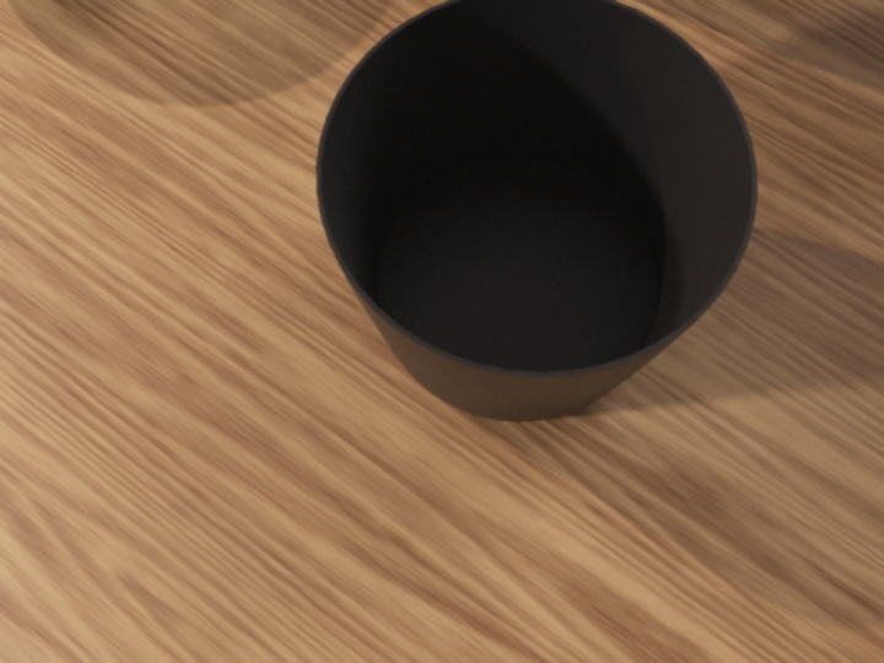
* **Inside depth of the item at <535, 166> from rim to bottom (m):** 0.073
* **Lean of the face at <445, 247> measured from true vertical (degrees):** 90
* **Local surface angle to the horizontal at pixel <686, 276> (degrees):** 83
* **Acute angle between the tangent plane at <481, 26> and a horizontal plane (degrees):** 85
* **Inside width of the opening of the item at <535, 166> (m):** 0.106
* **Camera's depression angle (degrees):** 70
